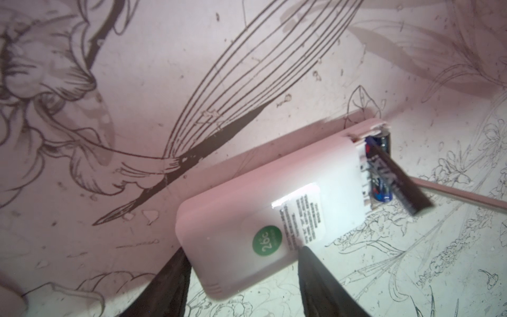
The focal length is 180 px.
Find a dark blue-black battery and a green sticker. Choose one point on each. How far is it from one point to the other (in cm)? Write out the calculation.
Dark blue-black battery: pixel (377, 190), depth: about 10.8 cm
Green sticker: pixel (266, 243), depth: about 8.7 cm
Offset in the image plane: about 7.3 cm
Depth offset = 10.8 - 8.7 = 2.1 cm
Straight-line distance = sqrt(offset in the image plane^2 + depth offset^2) = sqrt(7.3^2 + 2.1^2) = 7.6 cm
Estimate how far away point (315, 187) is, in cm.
8.9
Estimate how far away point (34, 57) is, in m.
0.066
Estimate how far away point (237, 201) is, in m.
0.082
